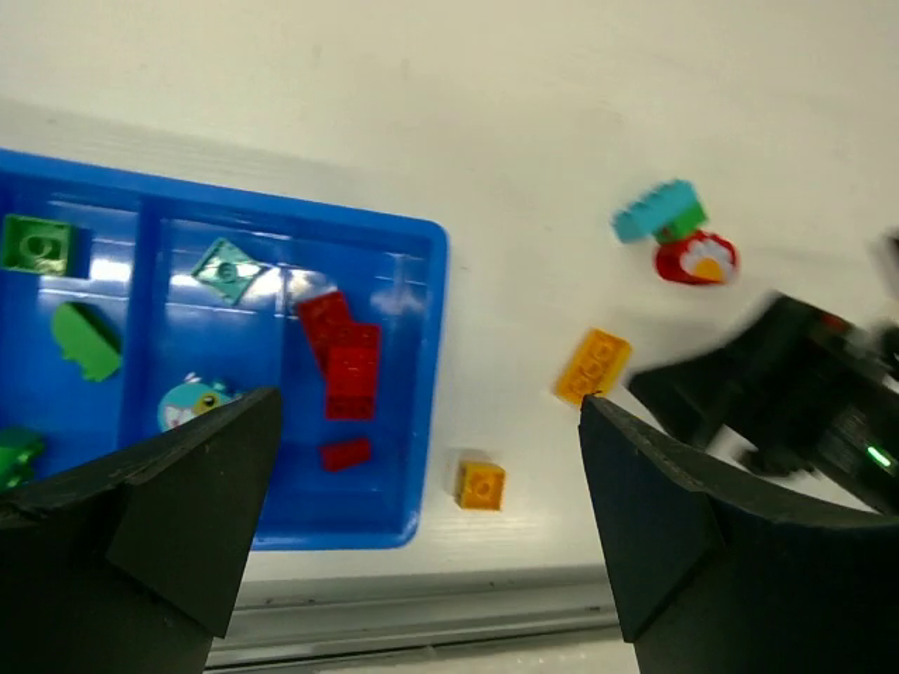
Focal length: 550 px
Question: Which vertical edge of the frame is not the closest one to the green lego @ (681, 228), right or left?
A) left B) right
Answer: A) left

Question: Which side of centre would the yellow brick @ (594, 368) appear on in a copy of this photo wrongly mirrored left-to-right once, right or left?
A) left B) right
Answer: A) left

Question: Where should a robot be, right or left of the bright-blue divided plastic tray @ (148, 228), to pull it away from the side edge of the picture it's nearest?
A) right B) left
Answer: A) right

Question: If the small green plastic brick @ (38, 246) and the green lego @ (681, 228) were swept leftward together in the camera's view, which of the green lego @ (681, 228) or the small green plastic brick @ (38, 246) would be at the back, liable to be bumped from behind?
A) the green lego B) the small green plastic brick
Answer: A) the green lego

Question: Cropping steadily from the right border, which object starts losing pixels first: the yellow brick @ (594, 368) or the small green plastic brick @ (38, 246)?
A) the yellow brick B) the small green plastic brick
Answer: A) the yellow brick

